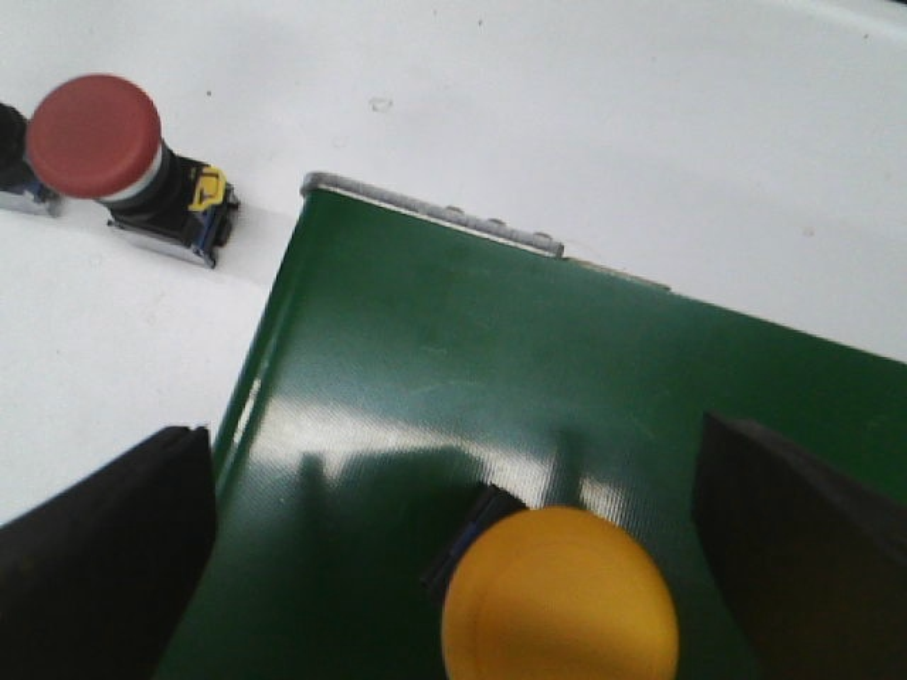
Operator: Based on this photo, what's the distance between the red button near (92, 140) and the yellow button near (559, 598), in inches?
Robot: 7.0 in
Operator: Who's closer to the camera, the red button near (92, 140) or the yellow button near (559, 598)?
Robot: The yellow button
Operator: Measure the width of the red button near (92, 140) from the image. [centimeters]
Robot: 3.7 cm
